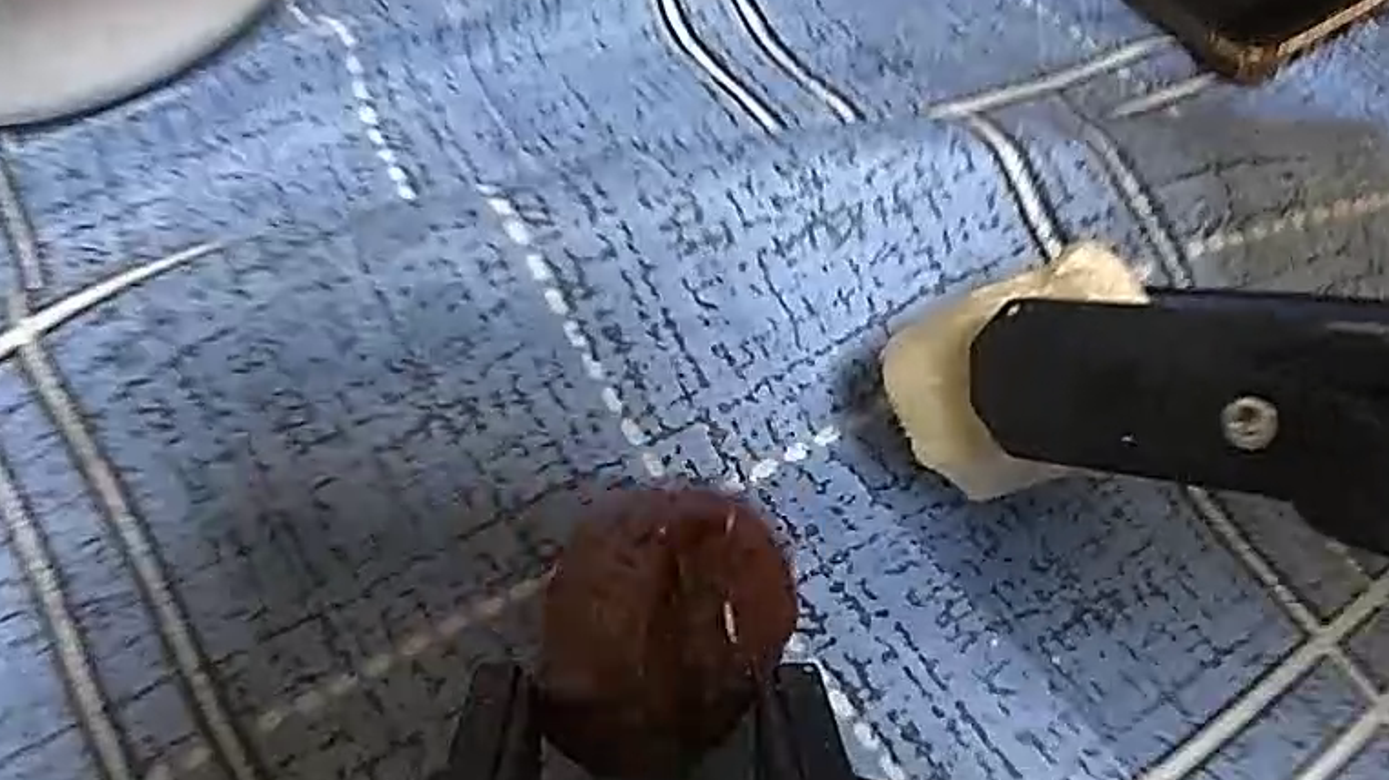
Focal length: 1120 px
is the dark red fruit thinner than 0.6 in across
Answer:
no
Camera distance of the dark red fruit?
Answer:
4.7 in
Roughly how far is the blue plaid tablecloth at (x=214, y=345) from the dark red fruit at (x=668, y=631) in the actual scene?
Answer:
3.1 in
